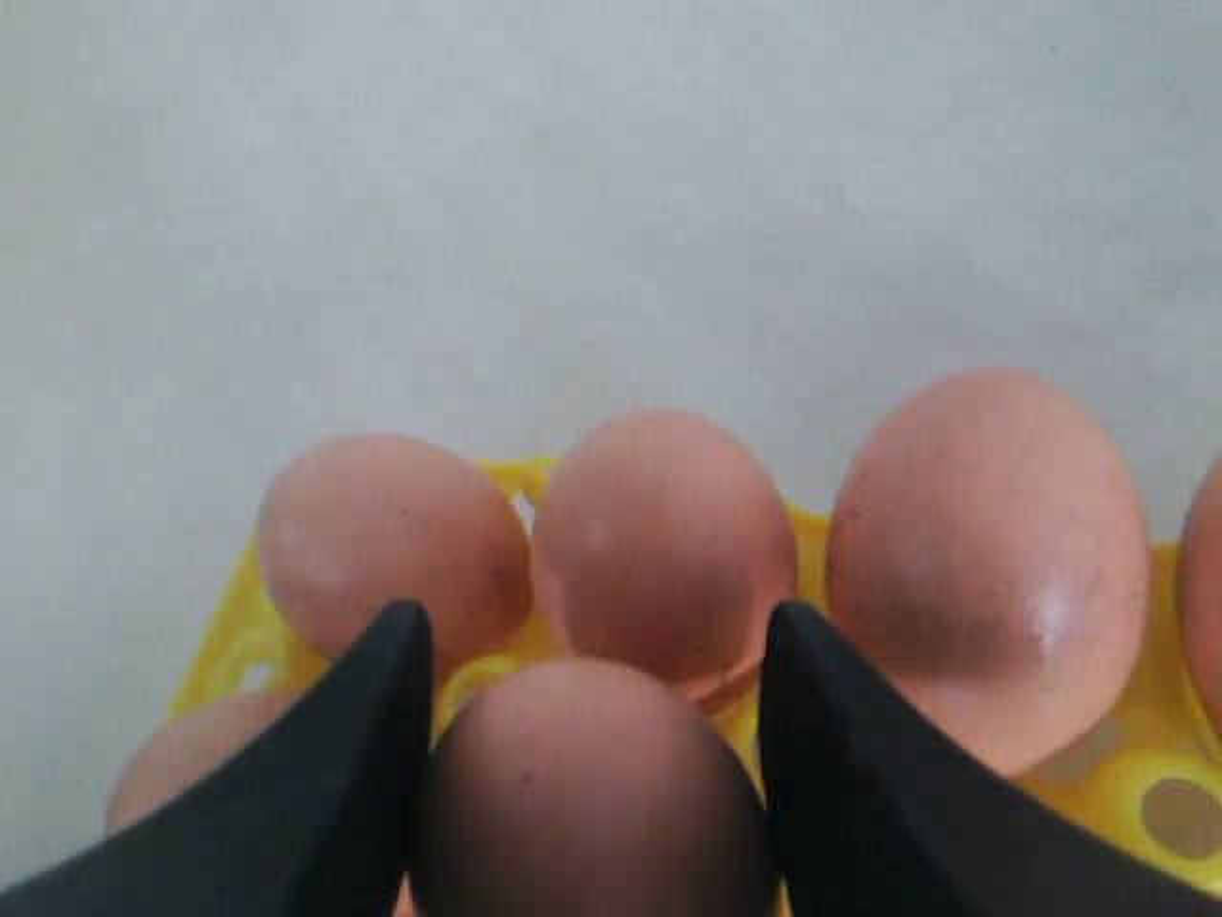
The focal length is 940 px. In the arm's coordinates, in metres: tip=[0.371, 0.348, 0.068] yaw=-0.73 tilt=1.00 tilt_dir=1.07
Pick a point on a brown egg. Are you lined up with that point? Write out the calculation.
Brown egg: pixel (583, 793)
Spot straight below the gripper: (603, 670)
Gap right in the image ≈ 0.005 m (as if seen from straight overhead; perspective puts the point's pixel left of the landing spot)
Gap up in the image ≈ -0.019 m
Image right, in the arm's axes = (cos(yaw), sin(yaw)) = (cos(-0.73), sin(-0.73)) = (0.745, -0.667)
Image up, in the arm's axes = (-sin(yaw), cos(yaw)) = (0.667, 0.745)
Move = gap right × image right + gap up × image up = 0.005 × (0.745, -0.667) + (-0.019) × (0.667, 0.745) = (-0.009, -0.017) m
Target = tip + move = (0.371, 0.348) + (-0.009, -0.017) = (0.362, 0.331) m
Length of the move = √((-0.009)² + (-0.017)²) = 0.019 m
Lined up (within 0.02 m)? 0.019 < 0.02, so yes
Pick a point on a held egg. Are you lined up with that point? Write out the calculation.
Held egg: pixel (659, 535)
Spot straight below the gripper: (603, 670)
Gap right in the image ≈ 0.007 m
Gap up in the image ≈ 0.021 m
Image right, in the arm's axes = (cos(yaw), sin(yaw)) = (cos(-0.73), sin(-0.73)) = (0.745, -0.667)
Image up, in the arm's axes = (-sin(yaw), cos(yaw)) = (0.667, 0.745)
Move = gap right × image right + gap up × image up = 0.007 × (0.745, -0.667) + 0.021 × (0.667, 0.745) = (0.019, 0.011) m
Target = tip + move = (0.371, 0.348) + (0.019, 0.011) = (0.390, 0.359) m
Length of the move = √(0.019² + 0.011²) = 0.022 m
Lined up (within 0.02 m)? 0.022 ≥ 0.02, so no
